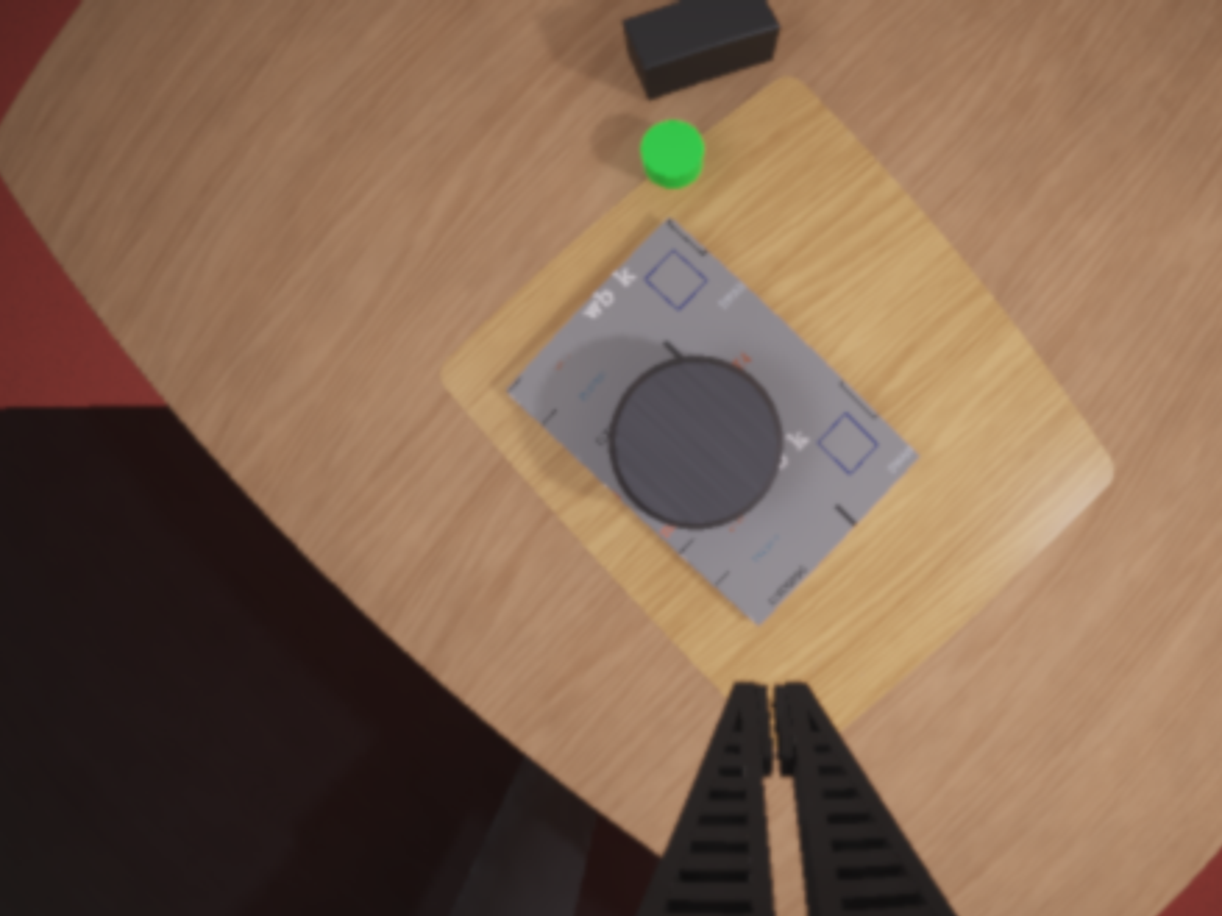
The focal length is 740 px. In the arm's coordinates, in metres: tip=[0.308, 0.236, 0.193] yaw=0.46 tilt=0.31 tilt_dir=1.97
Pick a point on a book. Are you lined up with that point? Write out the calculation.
Book: at (733, 324)
Going straight down, the gripper lands at: (718, 515)
Error right in the image ≈ 0.007 m
Error up in the image ≈ 0.097 m
Image right, in the arm's axes = (cos(yaw), sin(yaw)) = (cos(0.46), sin(0.46)) = (0.896, 0.444)
Image up, in the arm's axes = (-sin(yaw), cos(yaw)) = (-0.444, 0.896)
Move = error right × image right + error up × image up = 0.007 × (0.896, 0.444) + 0.097 × (-0.444, 0.896) = (-0.037, 0.090) m
New position = tip + move = (0.308, 0.236) + (-0.037, 0.090) = (0.271, 0.326) m
Distance to move = √((-0.037)² + 0.090²) = 0.097 m
Lined up (within 0.02 m)? 0.097 ≥ 0.02, so no
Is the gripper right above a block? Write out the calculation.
Block: at (700, 43)
Going straight down, the gripper lands at: (718, 515)
Error right in the image ≈ -0.014 m
Error up in the image ≈ 0.245 m
Image right, in the arm's axes = (cos(yaw), sin(yaw)) = (cos(0.46), sin(0.46)) = (0.896, 0.444)
Image up, in the arm's axes = (-sin(yaw), cos(yaw)) = (-0.444, 0.896)
Move = error right × image right + error up × image up = -0.014 × (0.896, 0.444) + 0.245 × (-0.444, 0.896) = (-0.121, 0.213) m
New position = tip + move = (0.308, 0.236) + (-0.121, 0.213) = (0.187, 0.449) m
Distance to move = √((-0.121)² + 0.213²) = 0.245 m
Lined up (within 0.02 m)? 0.245 ≥ 0.02, so no
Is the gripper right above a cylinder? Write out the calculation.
Cylinder: at (672, 154)
Going straight down, the gripper lands at: (718, 515)
Error right in the image ≈ -0.027 m
Error up in the image ≈ 0.186 m
Image right, in the arm's axes = (cos(yaw), sin(yaw)) = (cos(0.46), sin(0.46)) = (0.896, 0.444)
Image up, in the arm's axes = (-sin(yaw), cos(yaw)) = (-0.444, 0.896)
Move = error right × image right + error up × image up = -0.027 × (0.896, 0.444) + 0.186 × (-0.444, 0.896) = (-0.107, 0.155) m
New position = tip + move = (0.308, 0.236) + (-0.107, 0.155) = (0.201, 0.391) m
Distance to move = √((-0.107)² + 0.155²) = 0.188 m
Lined up (within 0.02 m)? 0.188 ≥ 0.02, so no
